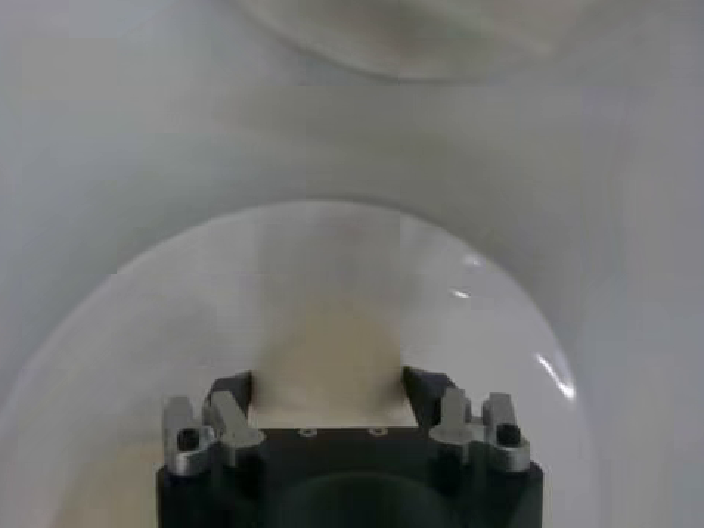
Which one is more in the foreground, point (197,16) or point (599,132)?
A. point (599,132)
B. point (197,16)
B
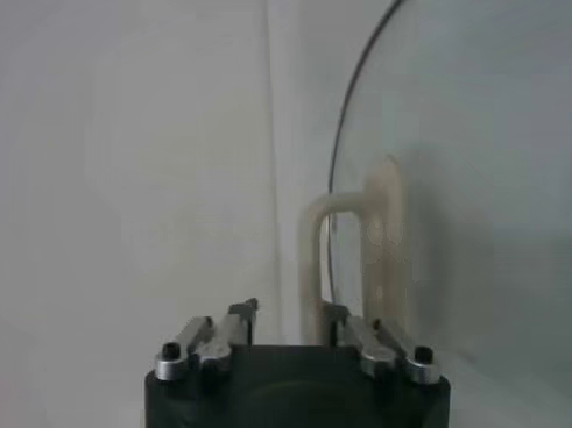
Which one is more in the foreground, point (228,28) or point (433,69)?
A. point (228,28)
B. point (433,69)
B
